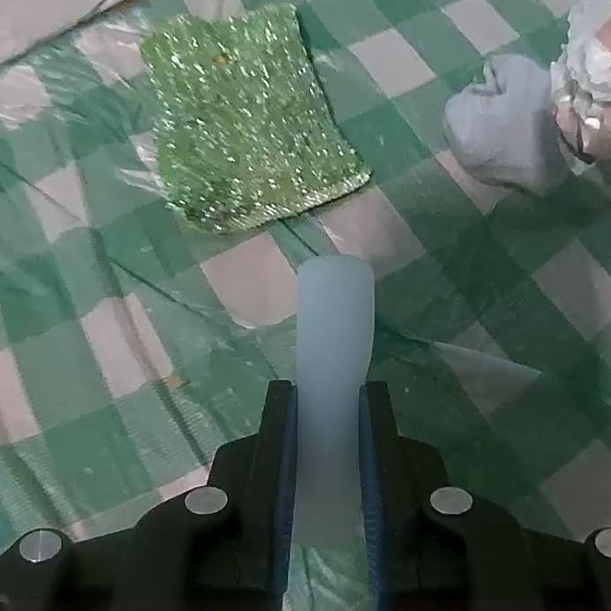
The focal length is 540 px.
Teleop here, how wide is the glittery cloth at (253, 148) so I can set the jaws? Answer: 7.4cm
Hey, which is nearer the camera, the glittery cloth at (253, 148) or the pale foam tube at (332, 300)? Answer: the pale foam tube
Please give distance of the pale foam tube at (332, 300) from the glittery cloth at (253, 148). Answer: 10.3cm
